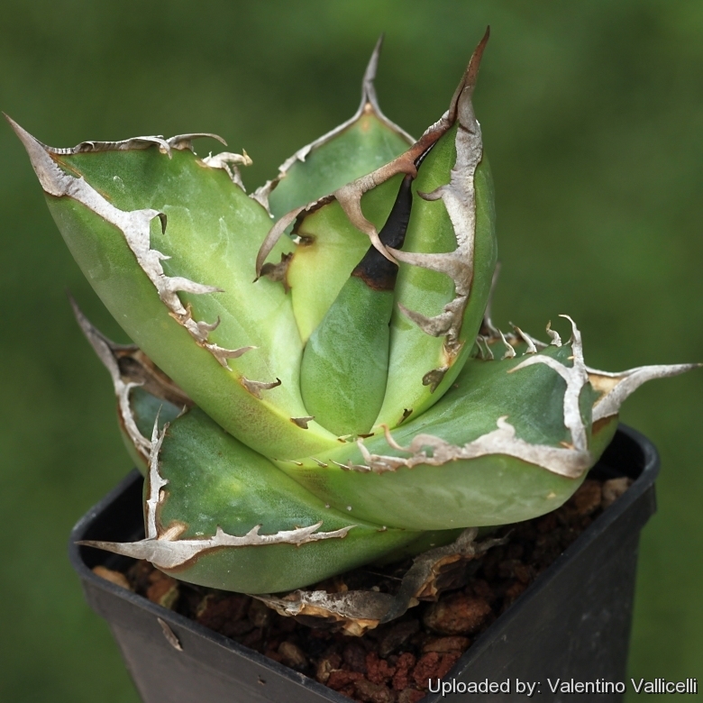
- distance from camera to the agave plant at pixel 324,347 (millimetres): 211
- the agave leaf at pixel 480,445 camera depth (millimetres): 185
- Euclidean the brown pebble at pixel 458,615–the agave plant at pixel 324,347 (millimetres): 43
